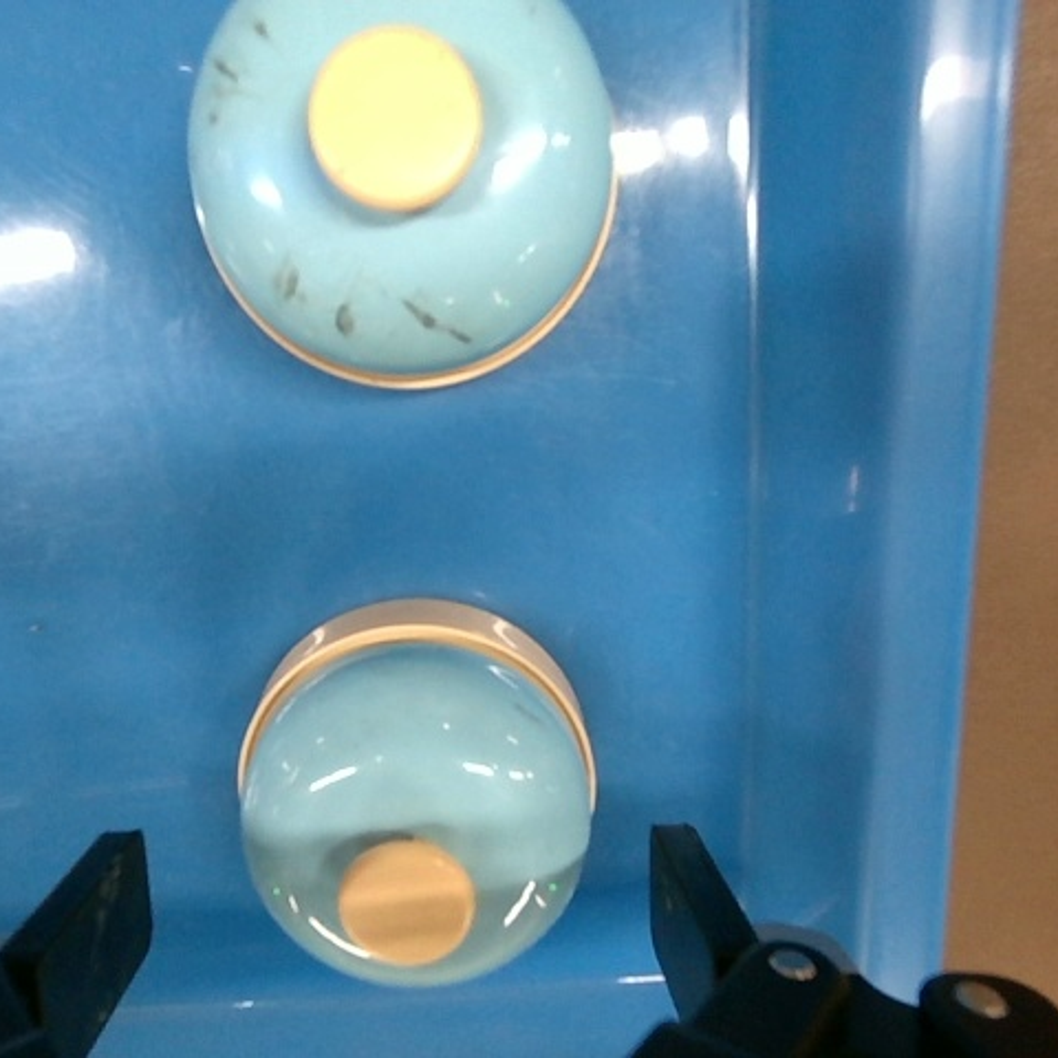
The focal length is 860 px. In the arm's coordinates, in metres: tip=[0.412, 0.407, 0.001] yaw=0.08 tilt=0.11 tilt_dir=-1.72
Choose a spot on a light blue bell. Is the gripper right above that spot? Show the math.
Light blue bell: at (415, 772)
Going straight down, the gripper lands at: (398, 843)
Error right in the picture ≈ 0.007 m
Error up in the picture ≈ 0.033 m
Picture right, in the arm's axes = (cos(yaw), sin(yaw)) = (cos(0.08), sin(0.08)) = (0.997, 0.080)
Picture up, in the arm's axes = (-sin(yaw), cos(yaw)) = (-0.080, 0.997)
Move = error right × picture right + error up × picture up = 0.007 × (0.997, 0.080) + 0.033 × (-0.080, 0.997) = (0.004, 0.033) m
New position = tip + move = (0.412, 0.407) + (0.004, 0.033) = (0.416, 0.440) m
Distance to move = √(0.004² + 0.033²) = 0.033 m
Lined up (within 0.02 m)? 0.033 ≥ 0.02, so no
